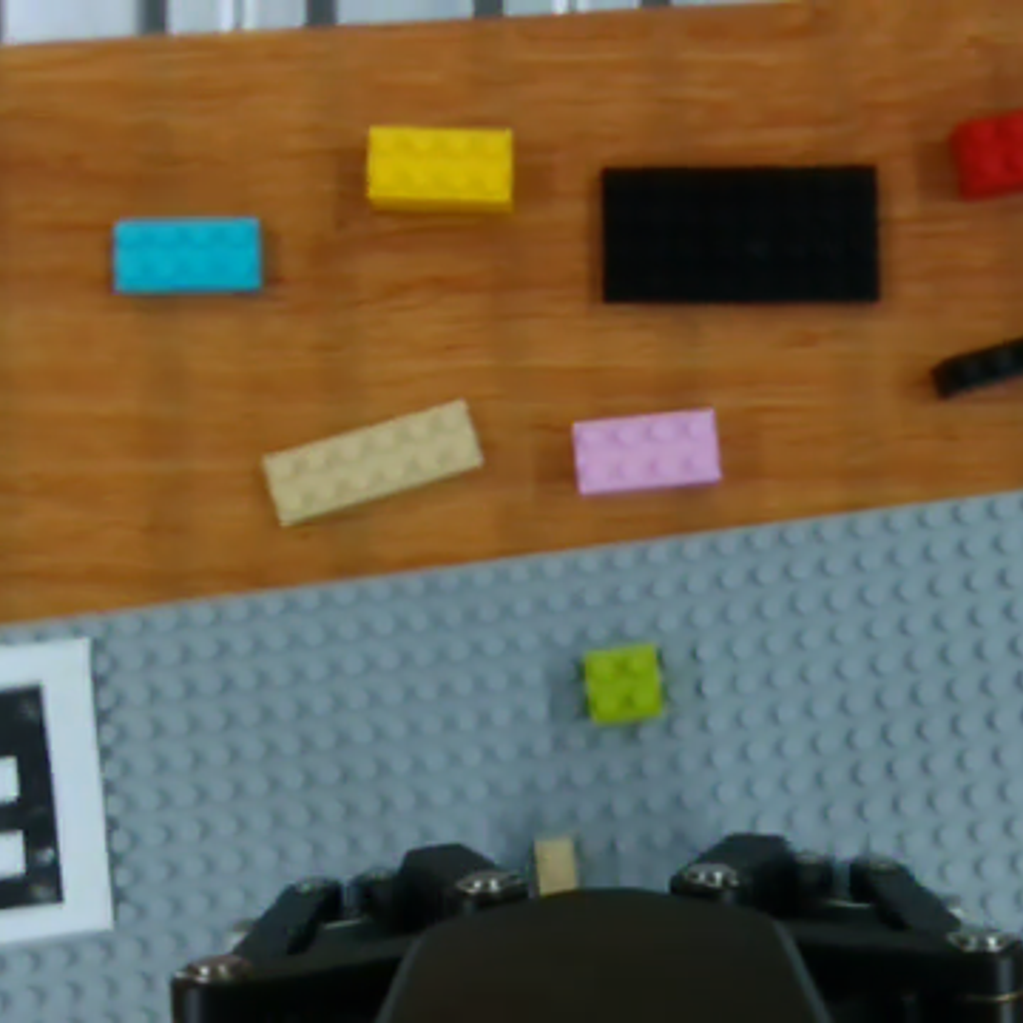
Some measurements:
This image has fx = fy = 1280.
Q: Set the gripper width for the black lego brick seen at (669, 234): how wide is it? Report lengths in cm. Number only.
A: 3.1
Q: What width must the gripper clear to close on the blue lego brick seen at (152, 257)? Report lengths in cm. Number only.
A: 1.7
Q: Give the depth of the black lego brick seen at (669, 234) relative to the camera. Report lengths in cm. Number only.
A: 29.7
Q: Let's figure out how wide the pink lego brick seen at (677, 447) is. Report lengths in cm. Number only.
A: 1.5
